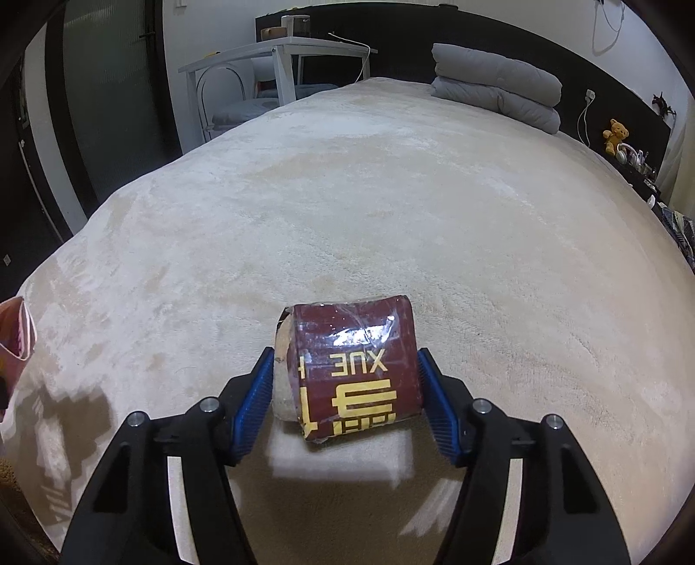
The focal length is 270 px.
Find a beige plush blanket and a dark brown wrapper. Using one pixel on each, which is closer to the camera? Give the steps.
Beige plush blanket: at (548, 289), depth: about 16.1 cm
Dark brown wrapper: at (351, 356), depth: about 10.1 cm
Depths: 10.1 < 16.1
Answer: dark brown wrapper
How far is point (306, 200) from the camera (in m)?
0.225
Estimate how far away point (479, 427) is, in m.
0.065
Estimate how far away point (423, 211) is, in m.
0.218
